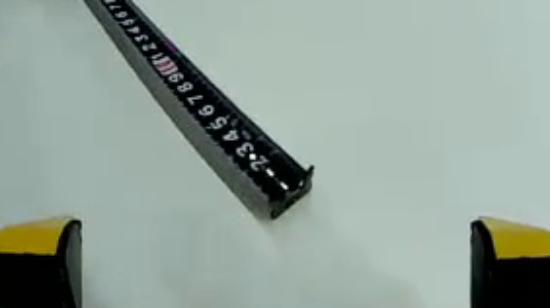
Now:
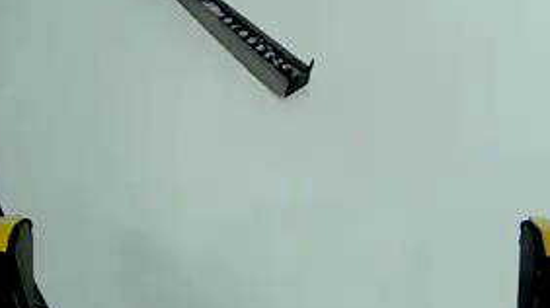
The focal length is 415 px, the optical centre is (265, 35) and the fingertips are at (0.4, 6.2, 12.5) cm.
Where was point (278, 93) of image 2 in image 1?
[261, 214]
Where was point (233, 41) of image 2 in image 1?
[191, 127]
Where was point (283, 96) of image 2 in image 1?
[269, 219]
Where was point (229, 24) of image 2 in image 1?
[186, 95]
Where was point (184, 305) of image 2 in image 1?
out of view
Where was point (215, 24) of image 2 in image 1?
[168, 94]
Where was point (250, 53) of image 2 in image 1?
[216, 149]
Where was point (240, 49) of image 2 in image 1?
[202, 141]
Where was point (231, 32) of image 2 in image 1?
[187, 110]
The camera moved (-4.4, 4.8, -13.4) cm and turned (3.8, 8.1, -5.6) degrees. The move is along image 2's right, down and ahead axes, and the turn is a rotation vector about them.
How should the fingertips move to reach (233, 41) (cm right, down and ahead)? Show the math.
Same point in image 1: (191, 127)
Lens distortion: small
Corrected for the turn = (191, 127) rotated by (-3.8, -8.1, 5.6) degrees = (116, 149)
Disparity in x = 116 - 233 = -117 px
Pixels from centre = 116 - 265 = -149 px
Depth = (focal length * move right - pixels from centre * move ahead) / disparity = (415 * (-4.4) - (-149) * (-13.4)) / (-117) = (-1826 - 1996.6) / (-117) = -3822.6 / (-117) = 32.7 cm
Right of the camera = (x - centre x) * depth / focal length = (233 - 265) * 32.7 / 415 = -2.5 cm
Down from the camera = (y - centre y) * depth / focal length = (41 - 35) * 32.7 / 415 = 0.5 cm
Offset = (right, down, depth) - fingertips = (-2.5, 0.5, 32.7) - (0.4, 6.2, 12.5) = (-2.9, -5.7, 20.2) cm
Between the fingers? no
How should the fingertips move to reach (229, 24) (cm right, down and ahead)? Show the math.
Same point in image 1: (186, 95)
Lens distortion: small
Corrected for the turn = (186, 95) rotated by (-3.8, -8.1, 5.6) degrees = (115, 115)
Disparity in x = 115 - 229 = -114 px
Pixels from centre = 115 - 265 = -150 px
Depth = (focal length * move right - pixels from centre * move ahead) / disparity = (415 * (-4.4) - (-150) * (-13.4)) / (-114) = (-1826 - 2010) / (-114) = -3836 / (-114) = 33.6 cm
Right of the camera = (x - centre x) * depth / focal length = (229 - 265) * 33.6 / 415 = -2.9 cm
Down from the camera = (y - centre y) * depth / focal length = (24 - 35) * 33.6 / 415 = -0.9 cm
Offset = (right, down, depth) - fingertips = (-2.9, -0.9, 33.6) - (0.4, 6.2, 12.5) = (-3.3, -7.1, 21.1) cm
Between the fingers? no
